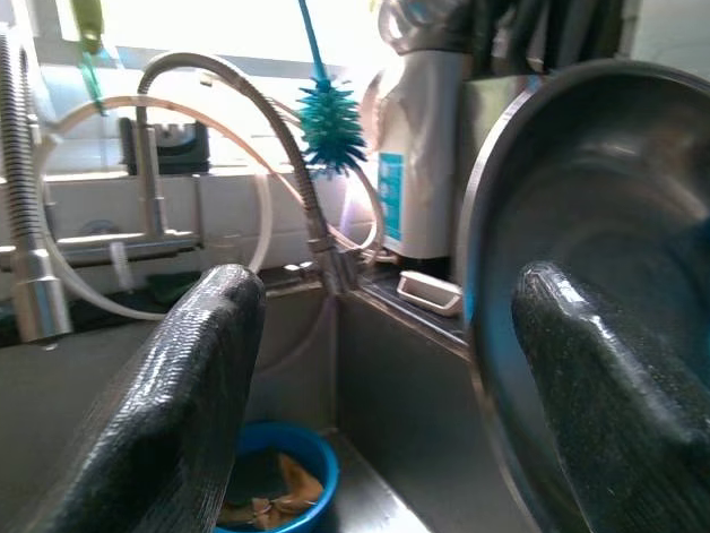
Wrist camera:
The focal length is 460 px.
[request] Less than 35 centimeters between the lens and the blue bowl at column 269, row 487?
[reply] No
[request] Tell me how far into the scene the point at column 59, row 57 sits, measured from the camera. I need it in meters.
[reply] Roughly 0.385 meters from the viewpoint.
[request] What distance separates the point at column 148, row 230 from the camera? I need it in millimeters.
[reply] 445 millimeters, roughly.
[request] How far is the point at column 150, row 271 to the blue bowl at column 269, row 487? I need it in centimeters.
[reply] About 26.6 centimeters.
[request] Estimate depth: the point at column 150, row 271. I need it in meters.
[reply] That's 0.480 meters.
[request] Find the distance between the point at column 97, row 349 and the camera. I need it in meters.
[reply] The depth is 0.431 meters.
